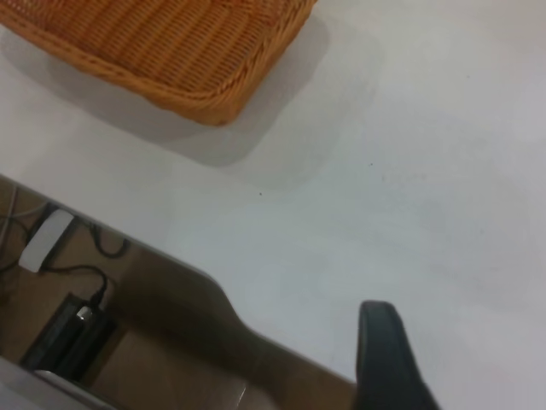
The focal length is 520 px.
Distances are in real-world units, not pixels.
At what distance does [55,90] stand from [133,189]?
13.4 centimetres

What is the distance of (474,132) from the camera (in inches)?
18.43

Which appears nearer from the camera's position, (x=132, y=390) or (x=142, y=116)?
(x=142, y=116)

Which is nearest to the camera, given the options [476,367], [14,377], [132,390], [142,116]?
[476,367]

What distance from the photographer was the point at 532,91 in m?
0.483

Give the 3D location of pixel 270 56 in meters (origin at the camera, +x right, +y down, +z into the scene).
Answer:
(0.001, -0.119, 0.406)

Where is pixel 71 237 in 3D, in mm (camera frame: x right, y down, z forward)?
(-463, 68, 1226)

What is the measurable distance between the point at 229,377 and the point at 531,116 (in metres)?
0.813

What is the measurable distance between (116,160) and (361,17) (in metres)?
0.279

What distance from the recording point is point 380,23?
1.707 feet

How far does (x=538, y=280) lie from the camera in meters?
0.414

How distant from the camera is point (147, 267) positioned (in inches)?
46.58

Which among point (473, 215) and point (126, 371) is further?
point (126, 371)

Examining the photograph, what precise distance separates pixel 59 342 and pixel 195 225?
0.778m

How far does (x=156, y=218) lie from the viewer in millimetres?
441

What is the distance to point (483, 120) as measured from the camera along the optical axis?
47.3 centimetres

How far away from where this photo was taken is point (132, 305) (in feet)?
3.783
